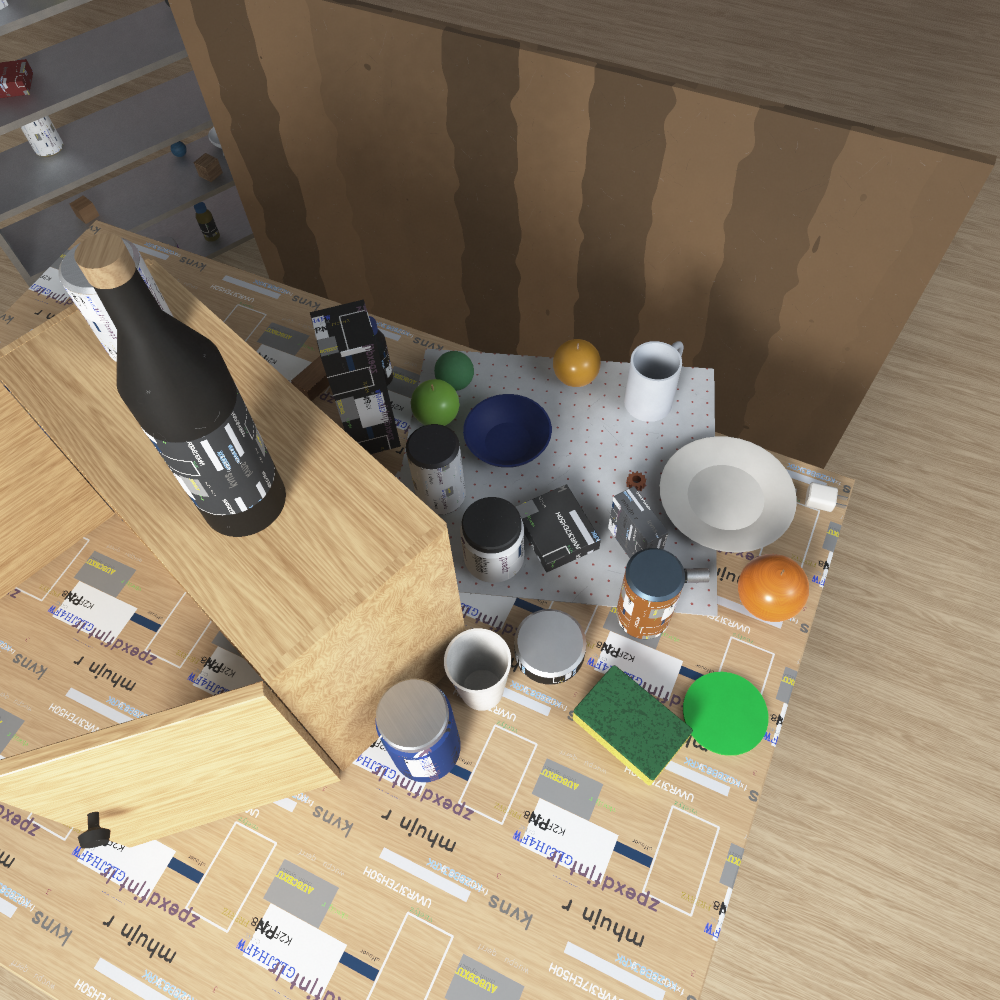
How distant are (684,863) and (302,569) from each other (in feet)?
1.702

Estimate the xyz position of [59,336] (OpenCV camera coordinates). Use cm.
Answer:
(-45.8, -17.0, 87.9)

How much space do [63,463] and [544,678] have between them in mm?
631

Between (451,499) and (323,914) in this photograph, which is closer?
(323,914)

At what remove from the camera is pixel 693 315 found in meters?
1.487

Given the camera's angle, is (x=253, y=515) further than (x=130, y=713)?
No

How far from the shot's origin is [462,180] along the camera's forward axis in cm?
146.4

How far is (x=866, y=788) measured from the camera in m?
1.551

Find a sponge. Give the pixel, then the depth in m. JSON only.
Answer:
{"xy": [632, 724], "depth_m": 0.942}

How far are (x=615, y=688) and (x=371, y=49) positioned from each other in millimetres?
1043

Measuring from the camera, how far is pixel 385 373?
1211mm

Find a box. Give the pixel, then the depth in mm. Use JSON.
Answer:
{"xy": [356, 375], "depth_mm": 1028}

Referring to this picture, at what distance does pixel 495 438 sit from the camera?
1174mm

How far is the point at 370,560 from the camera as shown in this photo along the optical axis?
29.03 inches

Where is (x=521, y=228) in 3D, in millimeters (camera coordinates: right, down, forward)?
(38, -481, 1496)

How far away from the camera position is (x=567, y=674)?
97.9 centimetres

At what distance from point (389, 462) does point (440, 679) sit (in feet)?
1.050

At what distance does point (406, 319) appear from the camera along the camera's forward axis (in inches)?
73.69

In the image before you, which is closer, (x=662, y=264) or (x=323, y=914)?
(x=323, y=914)
